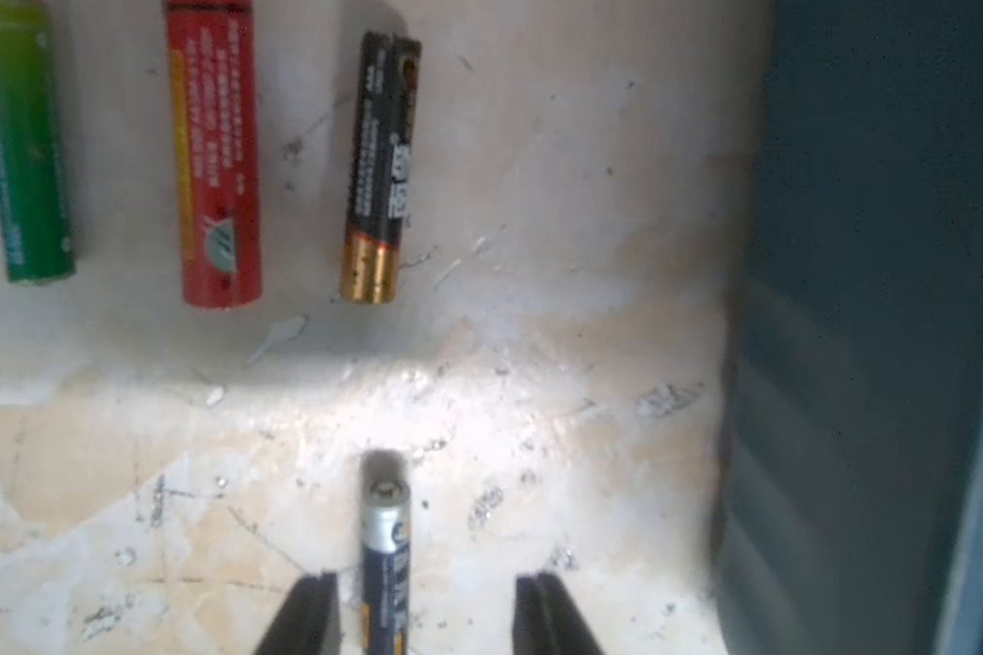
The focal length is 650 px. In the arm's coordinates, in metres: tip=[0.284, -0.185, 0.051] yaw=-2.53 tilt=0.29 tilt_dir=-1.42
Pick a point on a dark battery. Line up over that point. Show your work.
Dark battery: pixel (385, 495)
Going straight down, the gripper lands at: (420, 459)
Gap right in the image ≈ -0.007 m
Gap up in the image ≈ -0.003 m
Image right, in the arm's axes = (cos(yaw), sin(yaw)) = (cos(-2.53), sin(-2.53)) = (-0.819, -0.574)
Image up, in the arm's axes = (-sin(yaw), cos(yaw)) = (0.574, -0.819)
Move = gap right * image right + gap up * image up = -0.007 * (-0.819, -0.574) + (-0.003) * (0.574, -0.819) = (0.004, 0.006) m
New position = tip + move = (0.284, -0.185) + (0.004, 0.006) = (0.288, -0.179) m
Distance to move = sqrt(0.004^2 + 0.006^2) = 0.007 m
Lined up before moving (within 0.02 m)? 0.007 < 0.02, so yes
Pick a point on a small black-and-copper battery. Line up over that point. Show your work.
Small black-and-copper battery: pixel (392, 53)
Going straight down, the gripper lands at: (420, 459)
Gap right in the image ≈ -0.004 m
Gap up in the image ≈ 0.074 m
Image right, in the arm's axes = (cos(yaw), sin(yaw)) = (cos(-2.53), sin(-2.53)) = (-0.819, -0.574)
Image up, in the arm's axes = (-sin(yaw), cos(yaw)) = (0.574, -0.819)
Move = gap right * image right + gap up * image up = -0.004 * (-0.819, -0.574) + 0.074 * (0.574, -0.819) = (0.046, -0.058) m
New position = tip + move = (0.284, -0.185) + (0.046, -0.058) = (0.330, -0.243) m
Distance to move = sqrt(0.046^2 + (-0.058)^2) = 0.074 m
Lined up before moving (within 0.02 m)? 0.074 >= 0.02, so no
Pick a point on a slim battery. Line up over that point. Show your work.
Slim battery: pixel (9, 13)
Going straight down, the gripper lands at: (420, 459)
Gap right in the image ≈ -0.061 m
Gap up in the image ≈ 0.079 m
Image right, in the arm's axes = (cos(yaw), sin(yaw)) = (cos(-2.53), sin(-2.53)) = (-0.819, -0.574)
Image up, in the arm's axes = (-sin(yaw), cos(yaw)) = (0.574, -0.819)
Move = gap right * image right + gap up * image up = -0.061 * (-0.819, -0.574) + 0.079 * (0.574, -0.819) = (0.095, -0.030) m
New position = tip + move = (0.284, -0.185) + (0.095, -0.030) = (0.379, -0.215) m
Distance to move = sqrt(0.095^2 + (-0.030)^2) = 0.100 m
Lined up before moving (within 0.02 m)? 0.100 >= 0.02, so no
